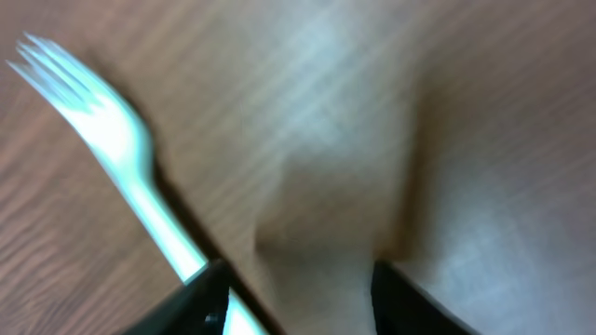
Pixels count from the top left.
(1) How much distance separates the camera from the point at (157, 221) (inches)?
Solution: Around 4.8 inches.
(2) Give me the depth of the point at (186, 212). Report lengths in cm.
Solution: It's about 12.0 centimeters away.
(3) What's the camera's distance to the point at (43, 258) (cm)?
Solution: 15.0 centimeters, roughly.
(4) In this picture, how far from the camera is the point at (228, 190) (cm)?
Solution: Maybe 11.2 centimeters.
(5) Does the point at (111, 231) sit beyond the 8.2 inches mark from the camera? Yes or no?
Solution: no
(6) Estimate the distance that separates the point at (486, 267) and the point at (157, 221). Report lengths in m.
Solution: Around 0.120 meters, point to point.
